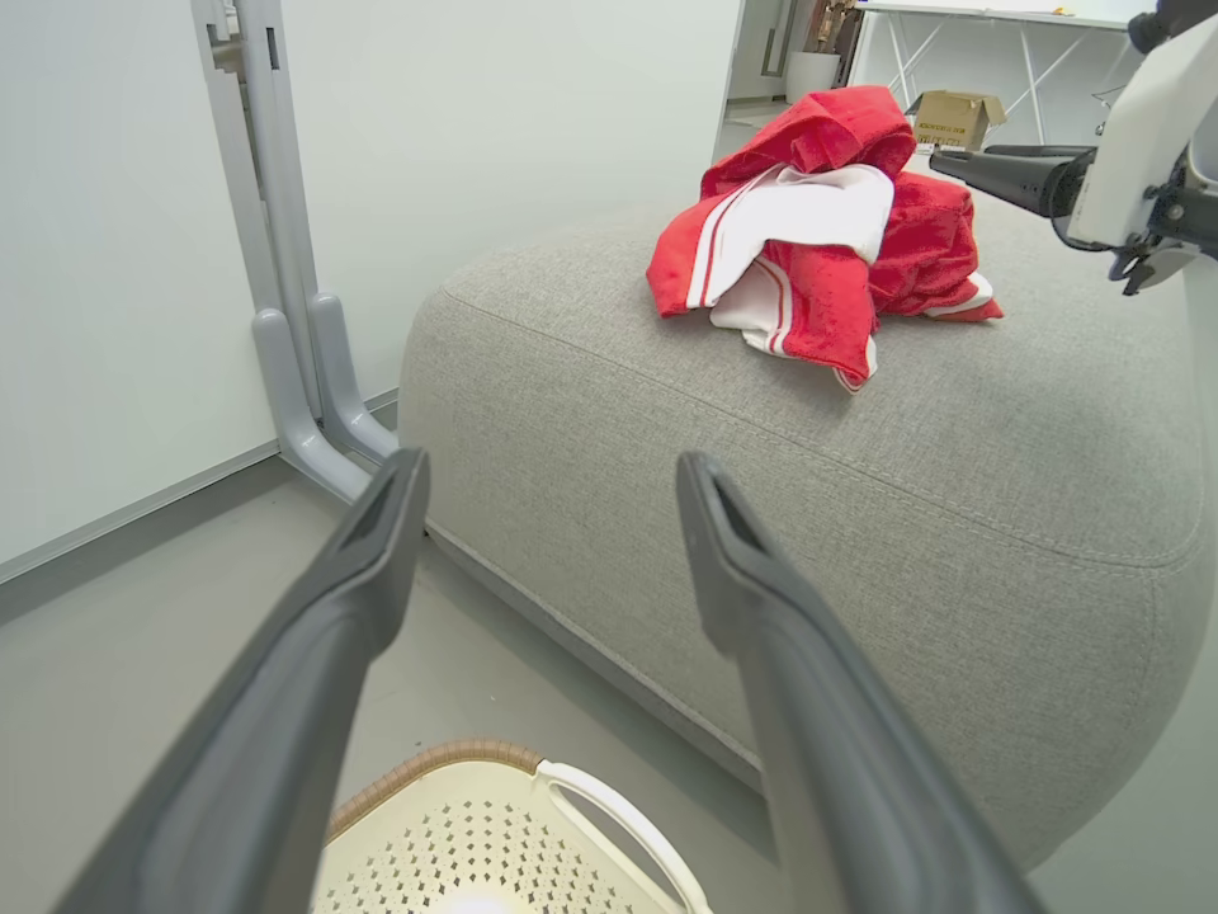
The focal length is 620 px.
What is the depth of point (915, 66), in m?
3.225
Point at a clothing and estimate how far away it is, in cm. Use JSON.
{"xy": [811, 243], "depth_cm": 34.5}
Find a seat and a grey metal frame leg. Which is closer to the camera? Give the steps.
Seat: pixel (863, 432), depth ≈ 33.4 cm
Grey metal frame leg: pixel (301, 312), depth ≈ 70.2 cm
Depths: 33.4 < 70.2
Closer to the camera: seat
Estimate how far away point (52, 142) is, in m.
0.471
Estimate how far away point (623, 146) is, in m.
1.048
